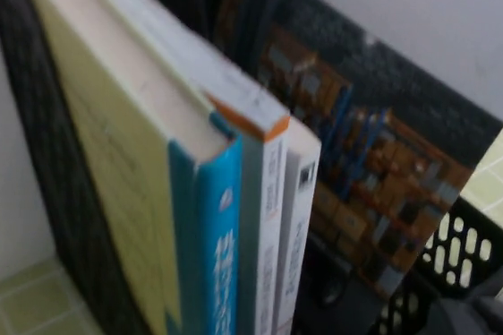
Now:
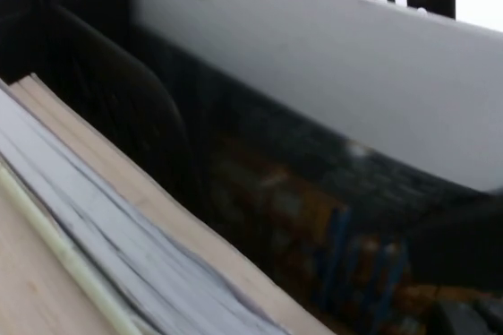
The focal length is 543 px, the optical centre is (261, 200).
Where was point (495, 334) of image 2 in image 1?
on the gripper
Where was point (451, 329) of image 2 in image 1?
on the gripper
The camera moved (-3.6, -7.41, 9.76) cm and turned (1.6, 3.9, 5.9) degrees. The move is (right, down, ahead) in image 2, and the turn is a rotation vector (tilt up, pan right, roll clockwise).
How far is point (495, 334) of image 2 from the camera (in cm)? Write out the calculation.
Same point in image 1: it moves with the camera, so can't triangulate
Depth by eye ≈ 9.7 cm
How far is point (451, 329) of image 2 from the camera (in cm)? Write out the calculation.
Same point in image 1: it moves with the camera, so can't triangulate
Depth by eye ≈ 9.8 cm
